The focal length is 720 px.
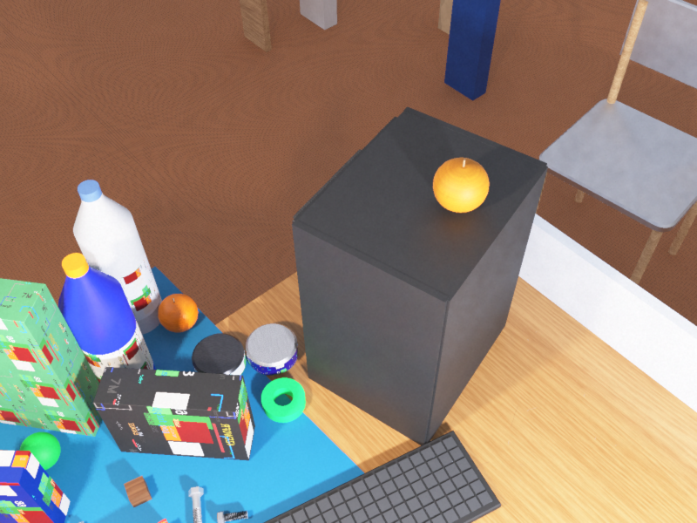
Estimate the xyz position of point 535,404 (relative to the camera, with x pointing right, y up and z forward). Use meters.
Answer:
(0.296, -0.226, 1.150)

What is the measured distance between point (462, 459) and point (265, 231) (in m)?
1.69

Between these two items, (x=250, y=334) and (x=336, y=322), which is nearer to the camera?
(x=336, y=322)

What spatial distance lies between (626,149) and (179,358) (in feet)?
5.24

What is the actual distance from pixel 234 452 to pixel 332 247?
38.8 cm

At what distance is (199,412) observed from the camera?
0.99 m

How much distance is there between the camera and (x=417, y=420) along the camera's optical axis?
1.06 metres

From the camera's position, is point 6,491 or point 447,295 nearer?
point 447,295

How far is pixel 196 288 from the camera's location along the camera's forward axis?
2478 millimetres

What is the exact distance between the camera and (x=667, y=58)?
2.14 m

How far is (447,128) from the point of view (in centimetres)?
101.3

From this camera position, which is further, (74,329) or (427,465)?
(427,465)

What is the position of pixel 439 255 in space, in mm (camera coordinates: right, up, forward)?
(109, 7, 865)

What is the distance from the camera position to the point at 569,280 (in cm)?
121.1

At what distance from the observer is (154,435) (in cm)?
105.2

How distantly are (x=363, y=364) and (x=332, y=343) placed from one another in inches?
2.17

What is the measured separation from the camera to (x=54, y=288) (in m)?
2.48
